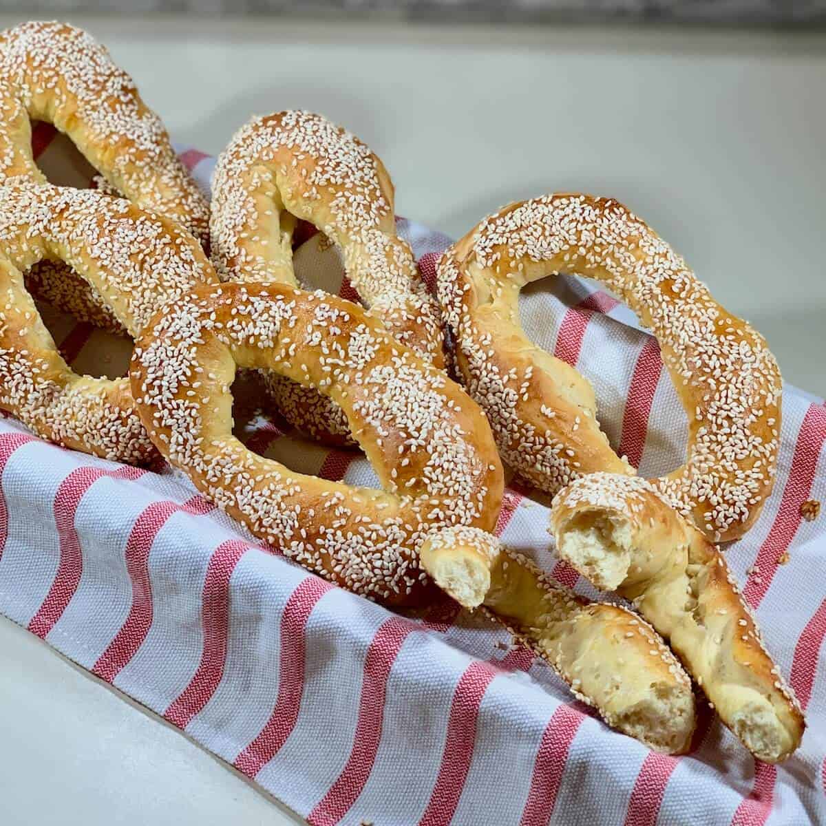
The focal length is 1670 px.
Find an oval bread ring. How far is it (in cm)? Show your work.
Position in the image: (375, 405)
Edge pixels: (153, 323), (491, 528)
Size in pixels = sqrt((491 - 153)**2 + (528 - 323)**2) = 395 px
Actual size ~ 13.5 cm
Distance = focal length * actual size / size in pixels = 1670 * 13.5 / 395 = 57.1 cm
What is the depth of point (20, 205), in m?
0.62
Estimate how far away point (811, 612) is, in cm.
57.2
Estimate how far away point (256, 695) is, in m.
0.56
